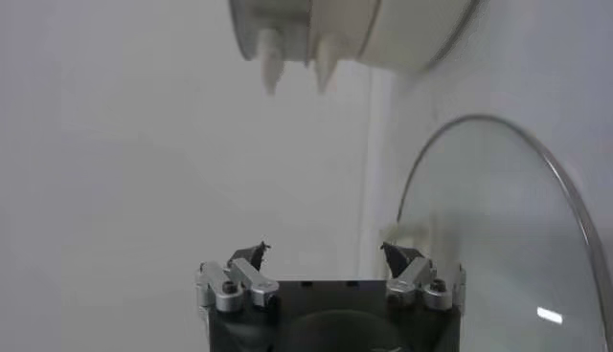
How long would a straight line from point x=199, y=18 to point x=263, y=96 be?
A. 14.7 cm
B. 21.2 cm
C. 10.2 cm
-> B
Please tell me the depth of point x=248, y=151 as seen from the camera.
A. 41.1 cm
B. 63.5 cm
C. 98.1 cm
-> B
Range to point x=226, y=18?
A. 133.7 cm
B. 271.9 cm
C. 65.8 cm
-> C
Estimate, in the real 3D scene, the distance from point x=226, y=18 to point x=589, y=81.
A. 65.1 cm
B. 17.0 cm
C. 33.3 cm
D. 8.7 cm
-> A
